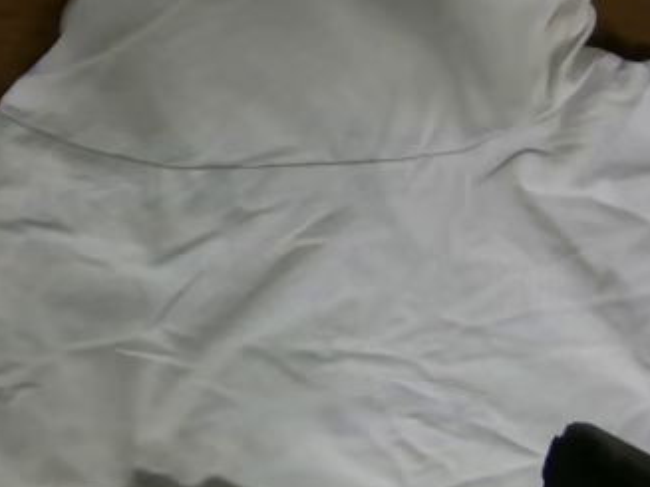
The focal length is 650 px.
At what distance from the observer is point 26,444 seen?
23.0 cm

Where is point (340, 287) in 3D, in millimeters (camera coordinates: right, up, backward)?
(5, -17, -254)

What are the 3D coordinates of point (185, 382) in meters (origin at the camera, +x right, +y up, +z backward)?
(-0.053, -0.053, -0.243)

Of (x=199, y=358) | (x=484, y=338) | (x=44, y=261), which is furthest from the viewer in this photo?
(x=484, y=338)

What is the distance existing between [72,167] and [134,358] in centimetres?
7.4

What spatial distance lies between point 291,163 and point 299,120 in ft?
0.054

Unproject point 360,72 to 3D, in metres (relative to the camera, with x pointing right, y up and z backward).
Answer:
(0.013, 0.065, -0.246)

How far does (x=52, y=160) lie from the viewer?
0.220 m

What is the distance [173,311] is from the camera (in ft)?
0.782

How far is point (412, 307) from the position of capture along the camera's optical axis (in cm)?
26.2

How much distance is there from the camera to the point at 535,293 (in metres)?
0.275

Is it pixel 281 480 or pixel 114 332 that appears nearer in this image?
pixel 114 332

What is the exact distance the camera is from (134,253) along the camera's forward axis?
23.1cm

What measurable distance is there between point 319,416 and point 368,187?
92 millimetres

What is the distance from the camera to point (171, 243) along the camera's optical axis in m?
0.235

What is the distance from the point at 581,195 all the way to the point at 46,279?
21.1 centimetres

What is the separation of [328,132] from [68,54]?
9.9 cm

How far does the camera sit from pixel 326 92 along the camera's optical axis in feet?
0.799

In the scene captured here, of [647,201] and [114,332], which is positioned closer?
[114,332]

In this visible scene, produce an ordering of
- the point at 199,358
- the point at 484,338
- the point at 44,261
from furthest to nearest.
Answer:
the point at 484,338, the point at 199,358, the point at 44,261

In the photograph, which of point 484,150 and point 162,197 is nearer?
point 162,197

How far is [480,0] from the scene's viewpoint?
255mm

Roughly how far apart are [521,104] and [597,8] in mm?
50
